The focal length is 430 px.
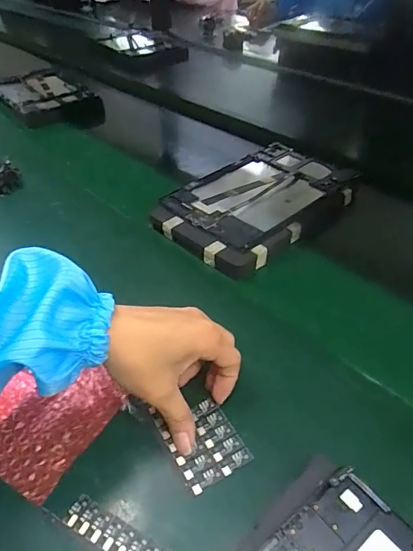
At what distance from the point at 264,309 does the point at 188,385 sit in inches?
4.85

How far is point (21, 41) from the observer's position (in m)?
1.405

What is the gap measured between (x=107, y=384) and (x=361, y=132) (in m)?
0.868

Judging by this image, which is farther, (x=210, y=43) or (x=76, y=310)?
(x=210, y=43)

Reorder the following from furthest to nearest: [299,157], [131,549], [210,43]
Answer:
[210,43] → [299,157] → [131,549]

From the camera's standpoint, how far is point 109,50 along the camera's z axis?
110.6 cm

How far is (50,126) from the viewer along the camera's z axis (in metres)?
0.784

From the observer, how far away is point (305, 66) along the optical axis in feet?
3.191

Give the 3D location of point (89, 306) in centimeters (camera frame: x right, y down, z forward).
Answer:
(-7.8, 2.1, 28.1)

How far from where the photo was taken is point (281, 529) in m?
0.255

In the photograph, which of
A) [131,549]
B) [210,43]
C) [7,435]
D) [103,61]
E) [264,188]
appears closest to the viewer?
[131,549]

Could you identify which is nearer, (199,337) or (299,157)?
(199,337)

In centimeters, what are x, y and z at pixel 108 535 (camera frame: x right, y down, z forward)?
(-6.5, 17.2, 27.8)

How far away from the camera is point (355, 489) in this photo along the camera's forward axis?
27.1 centimetres

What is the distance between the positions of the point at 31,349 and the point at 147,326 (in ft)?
0.269

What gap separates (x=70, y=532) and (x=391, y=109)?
98.0cm

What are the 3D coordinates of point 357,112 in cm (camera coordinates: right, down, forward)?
(33.9, -36.5, 97.0)

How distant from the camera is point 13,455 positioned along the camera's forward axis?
0.317 meters

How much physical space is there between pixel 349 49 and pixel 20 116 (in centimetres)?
69.0

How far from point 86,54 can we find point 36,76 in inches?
8.33

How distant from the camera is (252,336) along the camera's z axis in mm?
417

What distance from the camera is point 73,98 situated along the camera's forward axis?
0.827 meters
